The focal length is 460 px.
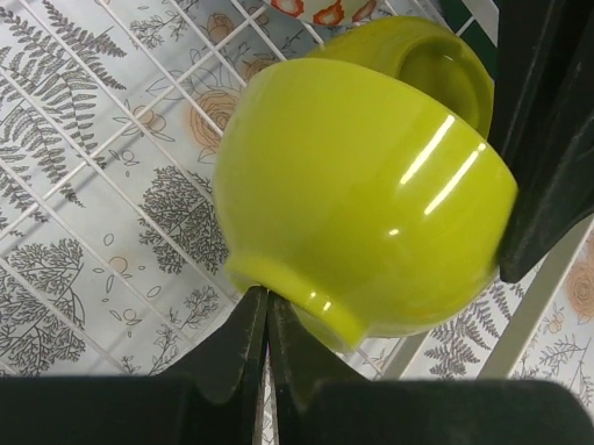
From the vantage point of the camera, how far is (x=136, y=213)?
233mm

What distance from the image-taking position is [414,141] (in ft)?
0.392

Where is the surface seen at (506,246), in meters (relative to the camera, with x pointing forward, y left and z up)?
(0.131, -0.059, -0.007)

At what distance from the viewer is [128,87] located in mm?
241

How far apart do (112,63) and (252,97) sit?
0.135 metres

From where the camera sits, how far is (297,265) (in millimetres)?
131

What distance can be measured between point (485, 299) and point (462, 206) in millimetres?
231

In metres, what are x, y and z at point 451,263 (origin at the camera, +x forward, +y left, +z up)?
(0.124, -0.041, -0.011)

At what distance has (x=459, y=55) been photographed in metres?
0.216

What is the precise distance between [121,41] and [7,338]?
6.38 inches

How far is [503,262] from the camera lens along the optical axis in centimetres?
13.2

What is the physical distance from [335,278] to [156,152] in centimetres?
15.3

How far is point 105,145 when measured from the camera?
0.231 m

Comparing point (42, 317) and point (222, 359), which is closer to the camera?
point (222, 359)

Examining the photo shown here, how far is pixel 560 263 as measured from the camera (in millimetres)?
204

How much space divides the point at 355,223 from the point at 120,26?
0.647ft

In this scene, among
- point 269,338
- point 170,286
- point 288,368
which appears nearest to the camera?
point 288,368

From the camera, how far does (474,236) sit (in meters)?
0.124

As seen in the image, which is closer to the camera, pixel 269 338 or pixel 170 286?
pixel 269 338

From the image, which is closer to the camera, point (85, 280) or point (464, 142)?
point (464, 142)

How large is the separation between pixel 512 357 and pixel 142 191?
188 millimetres

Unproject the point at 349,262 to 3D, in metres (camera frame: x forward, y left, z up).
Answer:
(0.123, -0.014, -0.011)

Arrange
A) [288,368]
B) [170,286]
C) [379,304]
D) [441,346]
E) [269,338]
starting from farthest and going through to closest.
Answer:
1. [441,346]
2. [170,286]
3. [379,304]
4. [269,338]
5. [288,368]
